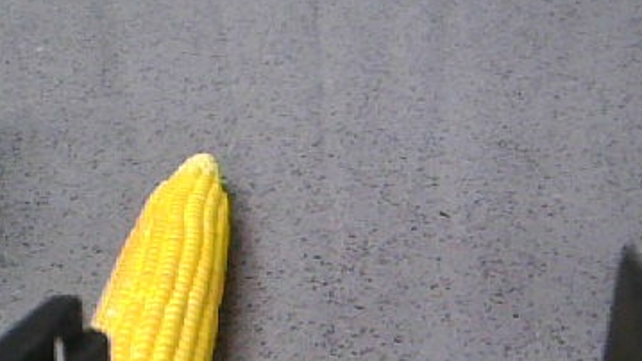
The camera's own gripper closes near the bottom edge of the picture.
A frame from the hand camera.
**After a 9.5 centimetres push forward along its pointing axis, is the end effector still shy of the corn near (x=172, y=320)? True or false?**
true

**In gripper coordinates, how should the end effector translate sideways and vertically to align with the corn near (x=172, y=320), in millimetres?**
Go 67 millimetres left and 124 millimetres down.

